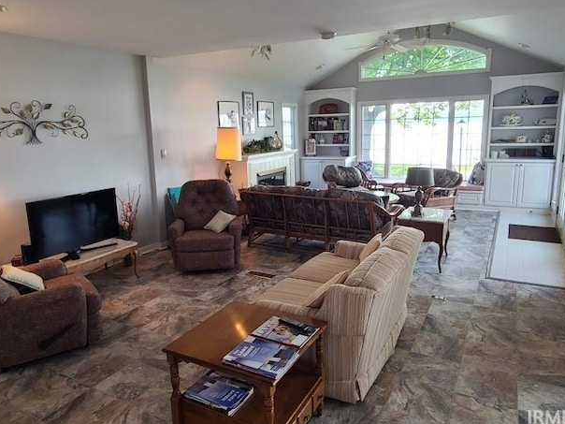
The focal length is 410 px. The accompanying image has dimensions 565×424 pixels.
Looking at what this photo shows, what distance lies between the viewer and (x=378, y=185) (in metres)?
8.17

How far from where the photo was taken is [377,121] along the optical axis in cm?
916

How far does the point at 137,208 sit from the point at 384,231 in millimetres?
3137

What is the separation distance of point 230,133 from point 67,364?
12.6 ft

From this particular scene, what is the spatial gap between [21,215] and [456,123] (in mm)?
7679

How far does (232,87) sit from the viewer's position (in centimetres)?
702

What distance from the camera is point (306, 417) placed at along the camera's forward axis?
213 cm

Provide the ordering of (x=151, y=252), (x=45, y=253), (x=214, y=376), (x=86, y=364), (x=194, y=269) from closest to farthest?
(x=214, y=376)
(x=86, y=364)
(x=45, y=253)
(x=194, y=269)
(x=151, y=252)

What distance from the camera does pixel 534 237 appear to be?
231 inches

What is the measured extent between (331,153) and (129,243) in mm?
6231

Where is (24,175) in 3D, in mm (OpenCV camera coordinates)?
(-2526, -358, 4049)

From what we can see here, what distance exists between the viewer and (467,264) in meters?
4.81

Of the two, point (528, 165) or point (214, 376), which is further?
point (528, 165)

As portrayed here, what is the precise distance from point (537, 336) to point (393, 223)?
6.20 feet

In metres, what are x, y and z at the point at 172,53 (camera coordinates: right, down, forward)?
(-1.35, -1.94, 5.04)

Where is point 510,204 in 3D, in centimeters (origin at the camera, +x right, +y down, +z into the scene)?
(419, -14, 753)

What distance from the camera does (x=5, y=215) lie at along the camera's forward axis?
3.92 meters

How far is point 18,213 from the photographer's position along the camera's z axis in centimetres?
402

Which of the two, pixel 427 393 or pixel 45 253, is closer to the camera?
pixel 427 393

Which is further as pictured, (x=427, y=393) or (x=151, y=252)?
(x=151, y=252)

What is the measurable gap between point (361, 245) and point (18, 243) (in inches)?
131

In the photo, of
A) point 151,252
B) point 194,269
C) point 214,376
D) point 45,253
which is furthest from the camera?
point 151,252

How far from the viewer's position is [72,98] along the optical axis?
444 centimetres
